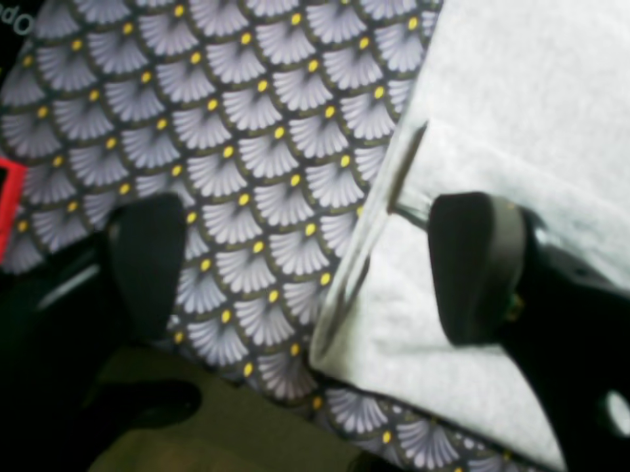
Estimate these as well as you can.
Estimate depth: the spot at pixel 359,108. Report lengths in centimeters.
18.6
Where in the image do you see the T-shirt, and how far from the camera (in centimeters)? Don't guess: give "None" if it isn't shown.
539,99, 18.7 centimeters
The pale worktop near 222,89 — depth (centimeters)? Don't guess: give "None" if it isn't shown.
None
